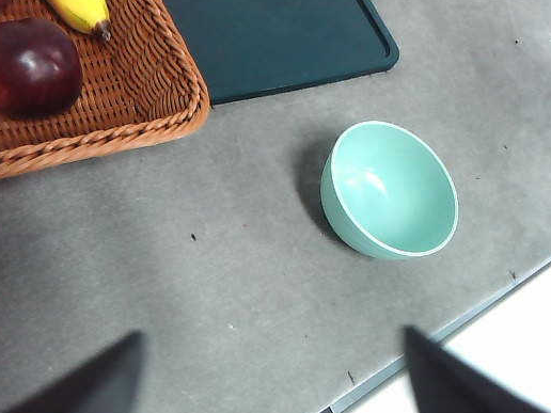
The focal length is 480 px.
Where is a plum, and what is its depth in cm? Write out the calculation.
Position in the image: (30, 65)
Edges: (20, 19), (35, 118)
Apparent size = sqrt((35 - 20)**2 + (118 - 19)**2) = 100 px
Physical size ~ 5.8 cm
Depth = focal length * physical size / apparent size = 480 * 5.8 / 100 = 27.8 cm
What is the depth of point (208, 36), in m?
0.438
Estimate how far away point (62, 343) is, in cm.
29.7
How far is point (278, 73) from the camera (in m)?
0.455
